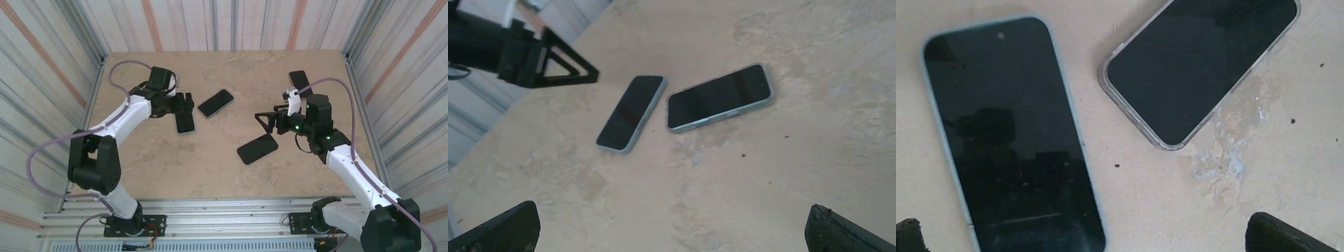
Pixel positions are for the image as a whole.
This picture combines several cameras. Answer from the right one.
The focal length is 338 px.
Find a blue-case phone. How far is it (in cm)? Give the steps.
Pixel: (1014, 157)
Edge pixels: (951, 171), (1078, 132)
Size in pixels = √((1078 - 951)² + (171 - 132)²) = 133 px
Actual size ≈ 7.3 cm
Distance from the camera = focal length × actual size / size in pixels = 338 × 7.3 / 133 = 18.6 cm
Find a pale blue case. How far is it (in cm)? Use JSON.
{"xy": [953, 170], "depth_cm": 17.9}
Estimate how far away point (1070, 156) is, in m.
0.195
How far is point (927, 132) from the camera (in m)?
0.184
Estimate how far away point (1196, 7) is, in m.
0.220
